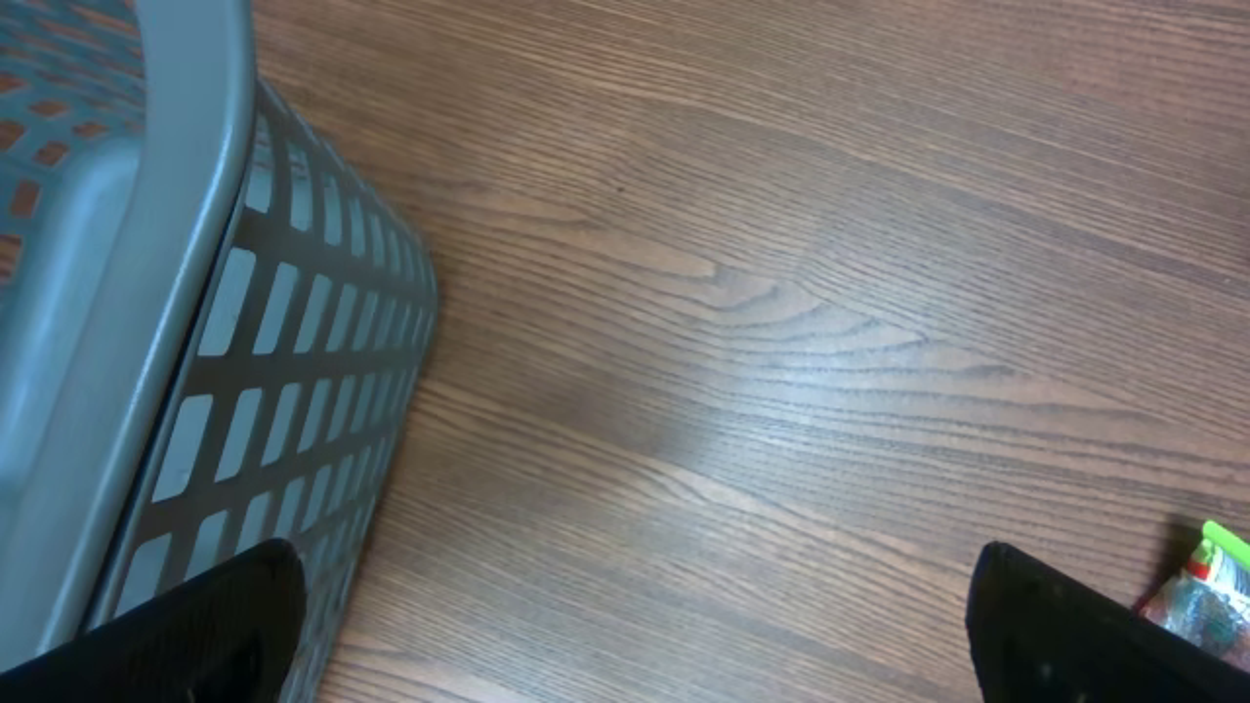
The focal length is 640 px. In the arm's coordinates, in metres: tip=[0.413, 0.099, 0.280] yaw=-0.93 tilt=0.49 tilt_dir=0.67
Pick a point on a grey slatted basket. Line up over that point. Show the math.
Grey slatted basket: pixel (219, 264)
Spot straight below the gripper: (633, 427)
Error right in the picture ≈ -0.089 m
Error up in the picture ≈ 0.054 m
Picture right, in the arm's axes = (cos(yaw), sin(yaw)) = (cos(-0.93), sin(-0.93)) = (0.598, -0.802)
Picture up, in the arm's axes = (-sin(yaw), cos(yaw)) = (0.802, 0.598)
Move = error right × picture right + error up × picture up = -0.089 × (0.598, -0.802) + 0.054 × (0.802, 0.598) = (-0.010, 0.104) m
New position = tip + move = (0.413, 0.099) + (-0.010, 0.104) = (0.403, 0.203) m
Length of the move = √((-0.010)² + 0.104²) = 0.104 m
Already lined up (within 0.02 m)? 0.104 ≥ 0.02, so no
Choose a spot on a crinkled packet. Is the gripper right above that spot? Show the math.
Crinkled packet: pixel (1200, 604)
Spot straight below the gripper: (633, 427)
Error right in the picture ≈ 0.333 m
Error up in the picture ≈ -0.100 m
Picture right, in the arm's axes = (cos(yaw), sin(yaw)) = (cos(-0.93), sin(-0.93)) = (0.598, -0.802)
Picture up, in the arm's axes = (-sin(yaw), cos(yaw)) = (0.802, 0.598)
Move = error right × picture right + error up × picture up = 0.333 × (0.598, -0.802) + (-0.100) × (0.802, 0.598) = (0.119, -0.327) m
New position = tip + move = (0.413, 0.099) + (0.119, -0.327) = (0.532, -0.228) m
Length of the move = √(0.119² + (-0.327)²) = 0.348 m
Lined up (within 0.02 m)? 0.348 ≥ 0.02, so no
